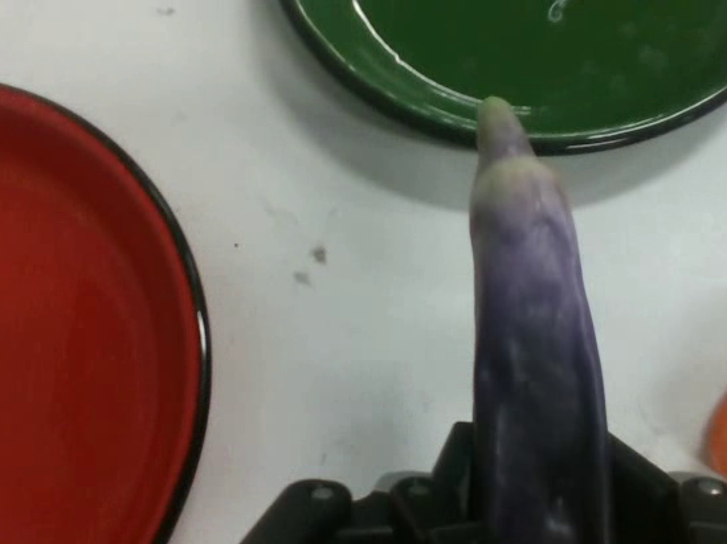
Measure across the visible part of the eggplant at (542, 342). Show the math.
Real size ~ 2.4 cm
Edge pixels: (475, 346), (594, 339)
Size in pixels = sqrt((594 - 475)**2 + (346 - 339)**2) = 119 px
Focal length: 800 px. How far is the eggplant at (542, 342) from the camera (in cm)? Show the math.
Depth = focal length * real size / size in pixels = 800 * 2.4 / 119 = 16.1 cm
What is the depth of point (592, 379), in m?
0.156
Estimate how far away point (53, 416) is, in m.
0.300
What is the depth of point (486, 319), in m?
0.164
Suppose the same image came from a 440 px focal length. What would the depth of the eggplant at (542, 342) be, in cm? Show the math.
Depth = focal length * real size / size in pixels = 440 * 2.4 / 119 = 8.9 cm
